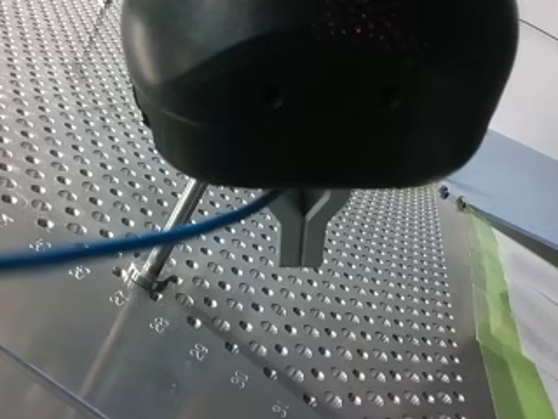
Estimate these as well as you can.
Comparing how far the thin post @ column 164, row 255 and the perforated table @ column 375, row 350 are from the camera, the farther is the perforated table.
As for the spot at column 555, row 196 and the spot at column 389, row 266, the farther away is the spot at column 555, row 196.
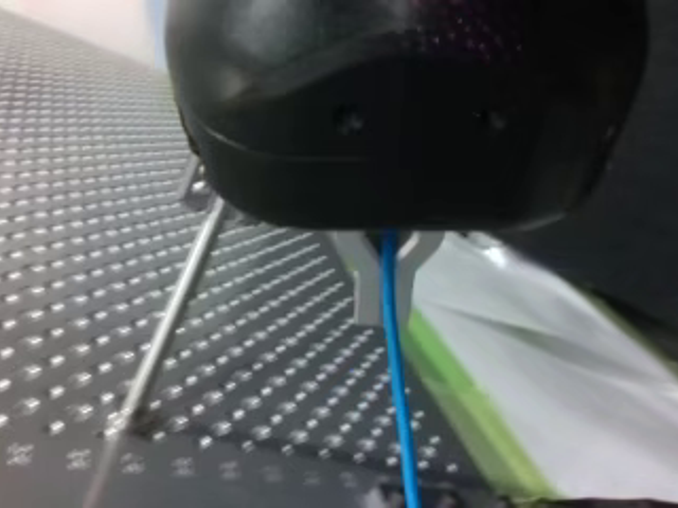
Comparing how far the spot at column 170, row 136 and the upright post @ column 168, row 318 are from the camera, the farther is the spot at column 170, row 136.
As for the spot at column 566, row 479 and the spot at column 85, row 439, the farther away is the spot at column 566, row 479.
